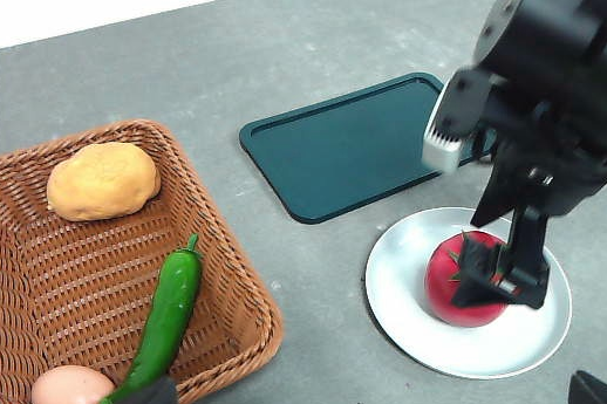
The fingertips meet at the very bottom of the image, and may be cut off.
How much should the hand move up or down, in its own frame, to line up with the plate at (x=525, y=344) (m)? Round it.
down by 0.16 meters
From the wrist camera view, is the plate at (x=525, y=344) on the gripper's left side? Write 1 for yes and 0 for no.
0
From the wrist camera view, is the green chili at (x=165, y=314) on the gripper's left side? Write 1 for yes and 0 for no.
1
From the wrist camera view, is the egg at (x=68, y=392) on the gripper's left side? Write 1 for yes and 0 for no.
1
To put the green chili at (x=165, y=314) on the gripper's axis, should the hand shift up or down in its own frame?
down
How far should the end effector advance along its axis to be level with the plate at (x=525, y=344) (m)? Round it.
around 0.30 meters
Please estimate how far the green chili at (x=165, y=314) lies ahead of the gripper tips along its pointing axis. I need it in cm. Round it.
around 27 centimeters
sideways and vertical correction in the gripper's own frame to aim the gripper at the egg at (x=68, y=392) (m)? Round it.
left by 0.21 meters and down by 0.14 meters
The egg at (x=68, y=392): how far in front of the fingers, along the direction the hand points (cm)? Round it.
around 20 centimeters
